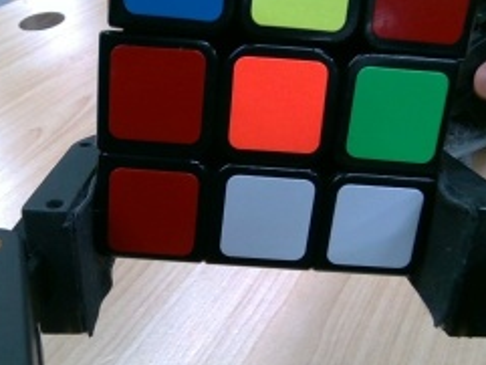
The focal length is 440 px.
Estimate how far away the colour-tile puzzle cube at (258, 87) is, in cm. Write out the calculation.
True size ~ 6.2 cm
Edge pixels: (99, 76), (449, 101)
Size in pixels = sqrt((449 - 99)**2 + (101 - 76)**2) = 351 px
Distance = focal length * true size / size in pixels = 440 * 6.2 / 351 = 7.8 cm
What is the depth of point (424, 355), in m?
0.179
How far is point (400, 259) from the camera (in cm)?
8.4
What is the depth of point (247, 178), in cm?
8.0
